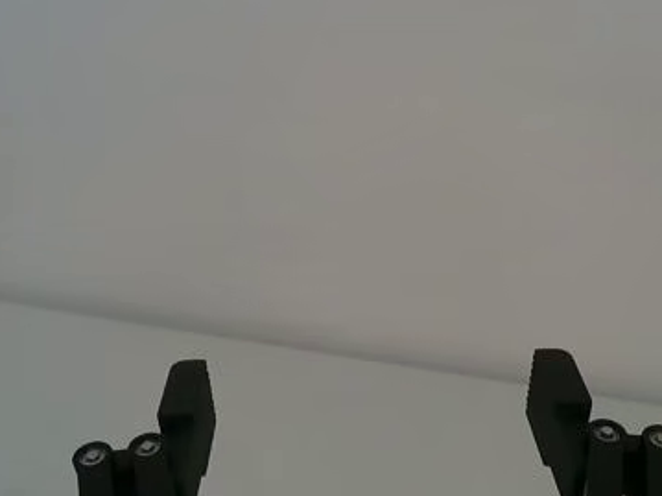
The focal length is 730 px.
**What's nearer the camera in this picture, the spot at pixel 627,443 or the spot at pixel 415,225?
A. the spot at pixel 415,225 B. the spot at pixel 627,443**
B

**depth from camera for the spot at pixel 200,332
A. 21 cm B. 46 cm**
B

**How far off is the spot at pixel 552,338 from whoever took this picture?
A. 83 cm B. 170 cm C. 41 cm**
C

**Which is the far one, the spot at pixel 399,323 or the spot at pixel 563,0?
A. the spot at pixel 563,0 B. the spot at pixel 399,323**
B

**How far is the spot at pixel 201,13 from where the picture was taken?
A. 38 cm B. 18 cm**
A

